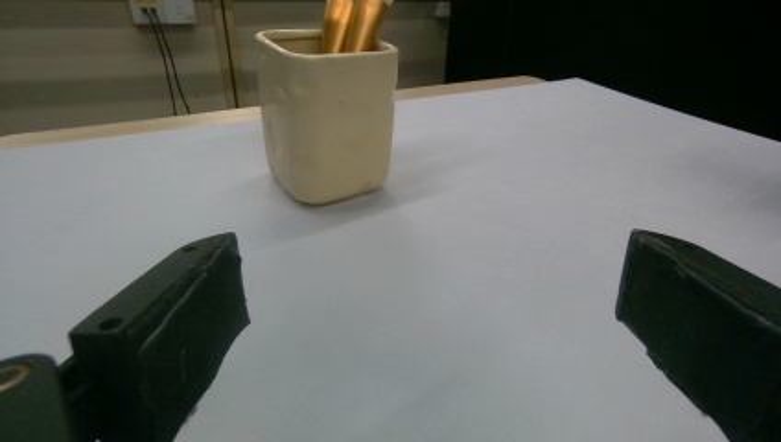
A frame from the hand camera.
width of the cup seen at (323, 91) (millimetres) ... 96
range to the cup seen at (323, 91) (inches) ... 9.7
